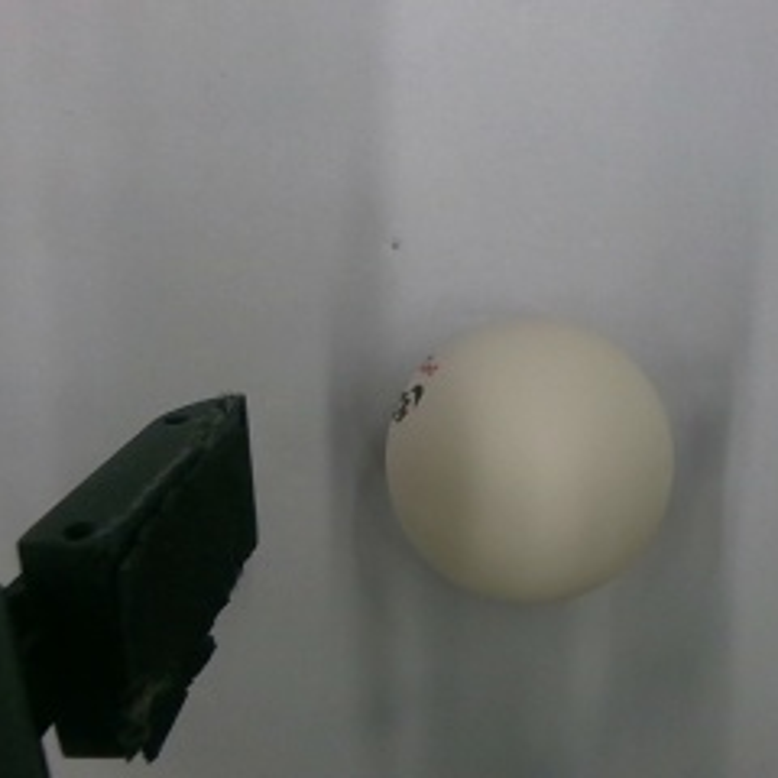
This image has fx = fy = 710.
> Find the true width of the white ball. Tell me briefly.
Close to 3.9 centimetres.
